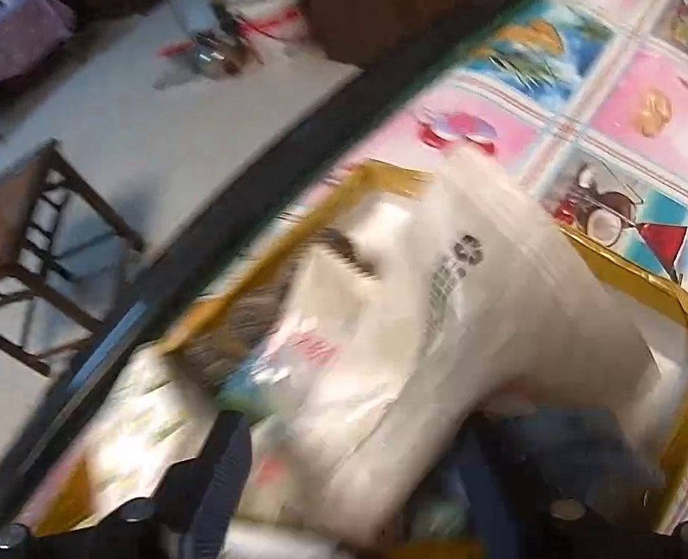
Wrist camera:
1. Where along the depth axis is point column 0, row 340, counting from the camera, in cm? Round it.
108 cm
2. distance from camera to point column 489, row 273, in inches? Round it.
4 in
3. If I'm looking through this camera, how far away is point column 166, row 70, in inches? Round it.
82 in
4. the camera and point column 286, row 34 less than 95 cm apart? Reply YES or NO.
NO
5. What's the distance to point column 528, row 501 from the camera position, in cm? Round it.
7 cm
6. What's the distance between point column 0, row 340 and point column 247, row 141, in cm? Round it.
105 cm
